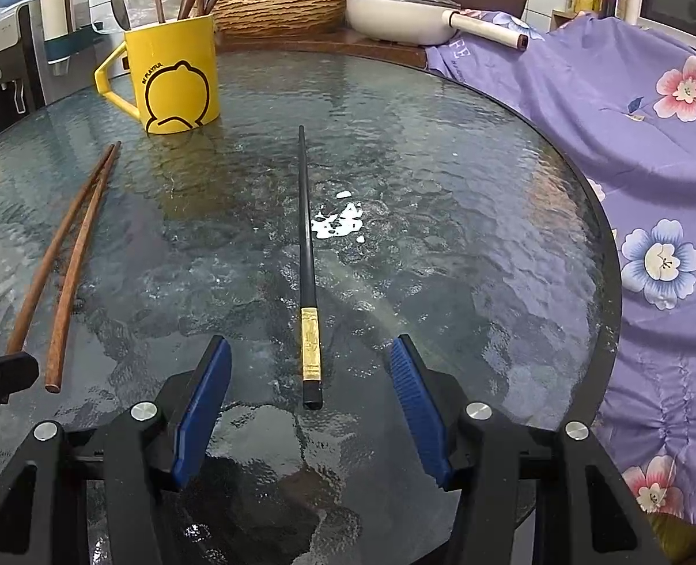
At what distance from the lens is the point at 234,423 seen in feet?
0.36

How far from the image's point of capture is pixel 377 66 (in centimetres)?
48.6

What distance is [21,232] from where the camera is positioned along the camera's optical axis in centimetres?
16.7

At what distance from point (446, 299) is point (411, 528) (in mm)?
99

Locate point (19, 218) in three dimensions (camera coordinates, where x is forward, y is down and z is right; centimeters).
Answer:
(17.8, -4.2, -24.5)

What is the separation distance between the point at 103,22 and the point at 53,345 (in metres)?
1.06

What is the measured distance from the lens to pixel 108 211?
188 mm

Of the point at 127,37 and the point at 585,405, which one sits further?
the point at 127,37

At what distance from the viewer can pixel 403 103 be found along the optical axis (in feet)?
1.15

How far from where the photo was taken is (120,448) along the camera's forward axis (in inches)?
2.35

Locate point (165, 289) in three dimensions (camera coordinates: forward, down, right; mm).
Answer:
(149, 5, -84)

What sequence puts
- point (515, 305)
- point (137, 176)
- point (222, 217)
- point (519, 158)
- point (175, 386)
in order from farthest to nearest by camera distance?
point (519, 158) → point (137, 176) → point (222, 217) → point (515, 305) → point (175, 386)

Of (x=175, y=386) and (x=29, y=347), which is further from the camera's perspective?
(x=29, y=347)

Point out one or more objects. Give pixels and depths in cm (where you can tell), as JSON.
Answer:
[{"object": "yellow mug", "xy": [175, 75], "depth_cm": 23.6}, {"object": "glass counter", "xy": [512, 201]}, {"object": "black chopstick", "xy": [307, 247], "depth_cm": 17.6}]

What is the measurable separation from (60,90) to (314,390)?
1.07 m

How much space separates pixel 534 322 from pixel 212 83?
315 millimetres

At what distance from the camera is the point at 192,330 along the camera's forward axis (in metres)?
0.14

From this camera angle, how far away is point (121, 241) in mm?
170
